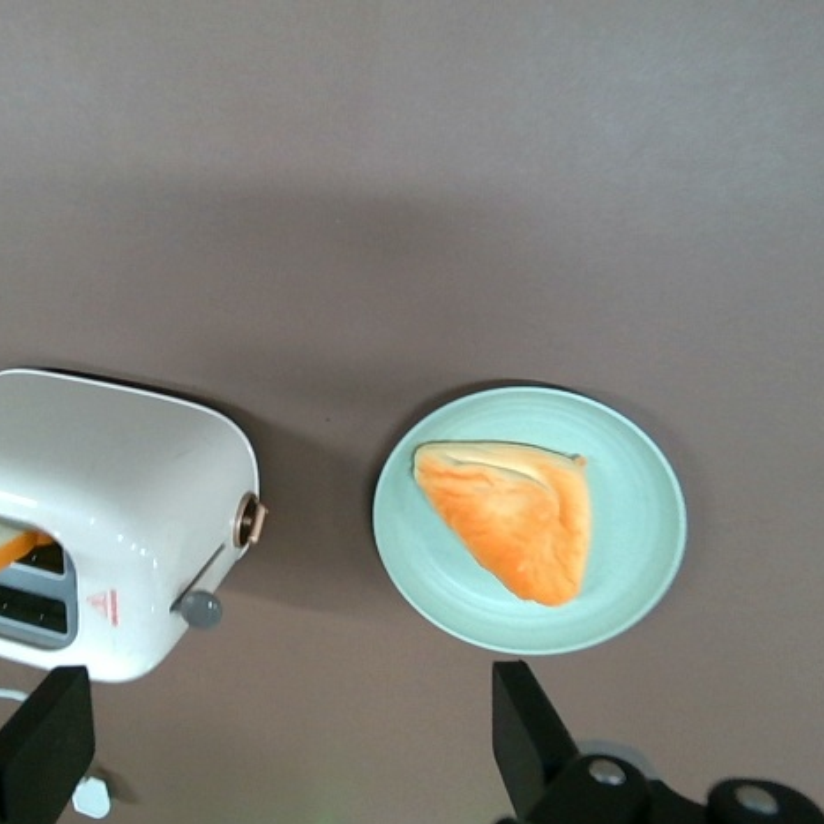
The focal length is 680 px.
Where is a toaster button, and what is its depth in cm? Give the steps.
Location: (196, 609)
Edges: (186, 595), (216, 625)
Apparent span = √((216 - 186)² + (625 - 595)²) = 42 px
Real span ≈ 2.4 cm
Distance = focal length × real span / apparent span = 680 × 2.4 / 42 = 38.9 cm
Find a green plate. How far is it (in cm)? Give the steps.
Location: (651, 531)
Edges: (378, 483), (681, 559)
Apparent span = √((681 - 378)² + (559 - 483)²) = 312 px
Real span ≈ 20.1 cm
Distance = focal length × real span / apparent span = 680 × 20.1 / 312 = 43.8 cm
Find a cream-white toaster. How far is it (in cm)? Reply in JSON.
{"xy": [53, 531], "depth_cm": 36.1}
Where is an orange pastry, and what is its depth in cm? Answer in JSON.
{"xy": [519, 516], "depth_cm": 42.1}
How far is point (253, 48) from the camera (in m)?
0.40
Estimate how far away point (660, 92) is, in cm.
36.5
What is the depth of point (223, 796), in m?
0.65
